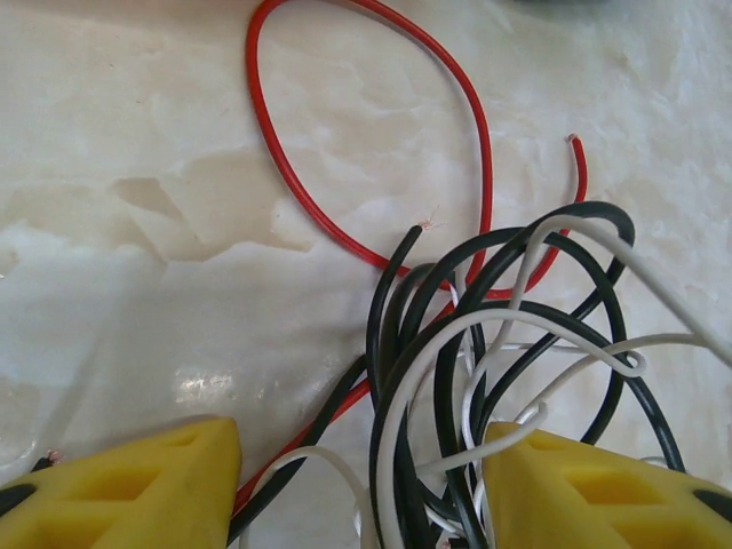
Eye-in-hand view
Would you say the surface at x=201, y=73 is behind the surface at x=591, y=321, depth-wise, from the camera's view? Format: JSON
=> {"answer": false}
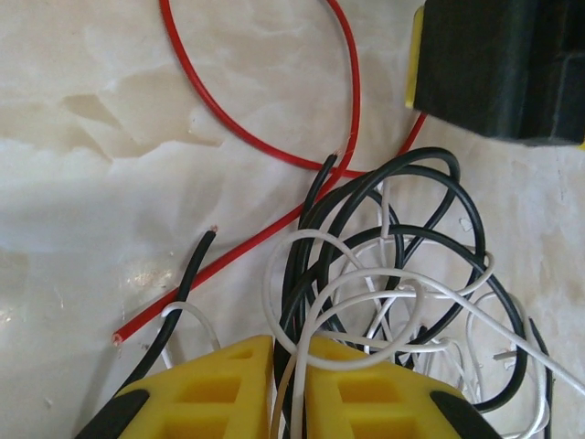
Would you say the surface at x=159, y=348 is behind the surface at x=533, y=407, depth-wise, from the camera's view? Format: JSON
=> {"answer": false}
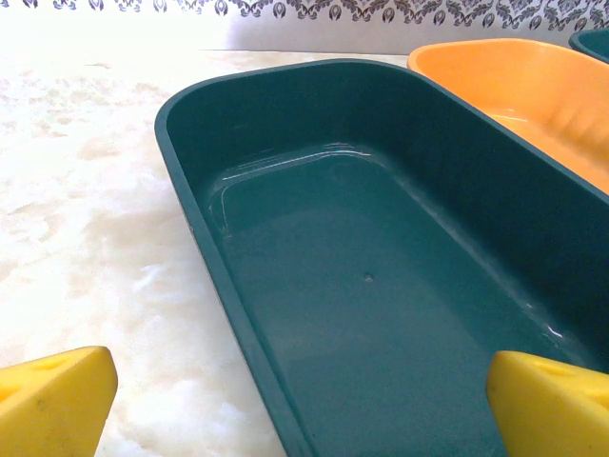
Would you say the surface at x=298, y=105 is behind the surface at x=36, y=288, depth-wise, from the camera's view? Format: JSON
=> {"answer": true}
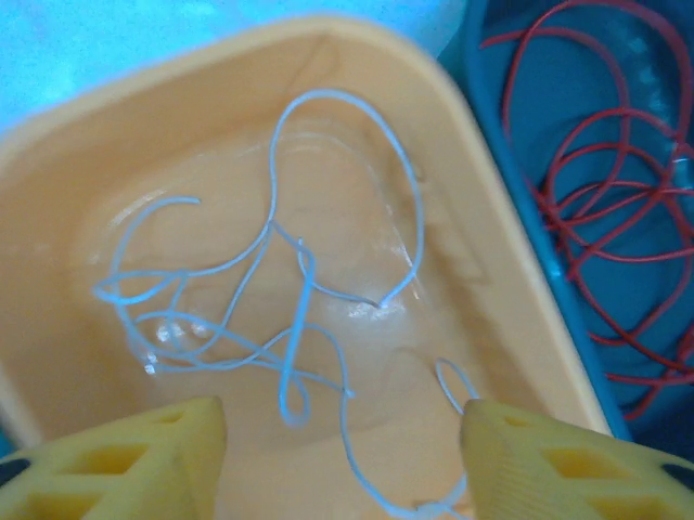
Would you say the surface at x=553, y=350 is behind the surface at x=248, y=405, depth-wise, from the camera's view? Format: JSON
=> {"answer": false}
